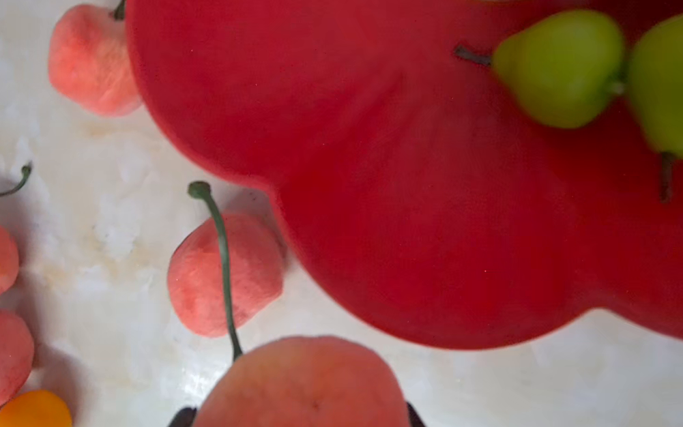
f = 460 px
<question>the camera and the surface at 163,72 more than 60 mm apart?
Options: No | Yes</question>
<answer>Yes</answer>
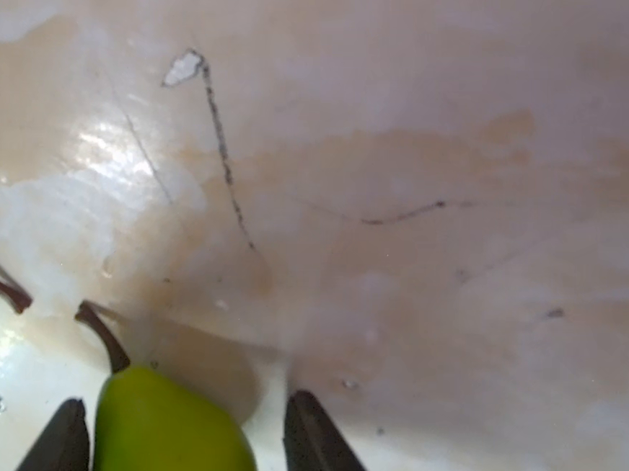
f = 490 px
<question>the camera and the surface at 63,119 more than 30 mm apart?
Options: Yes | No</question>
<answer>Yes</answer>
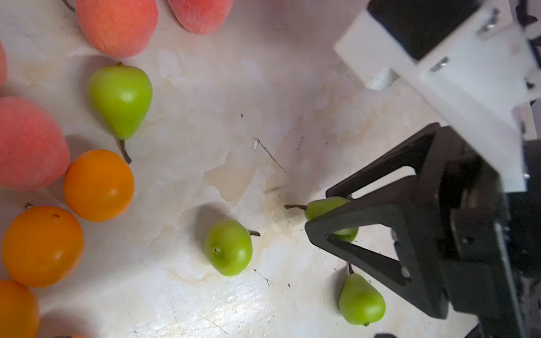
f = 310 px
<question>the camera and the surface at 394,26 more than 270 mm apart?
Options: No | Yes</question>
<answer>No</answer>
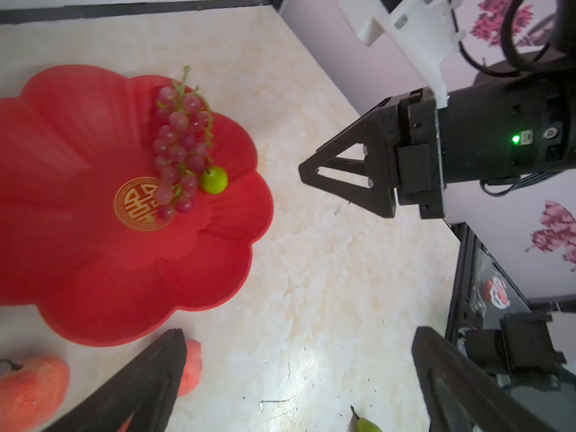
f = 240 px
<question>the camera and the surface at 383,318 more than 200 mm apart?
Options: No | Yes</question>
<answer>Yes</answer>
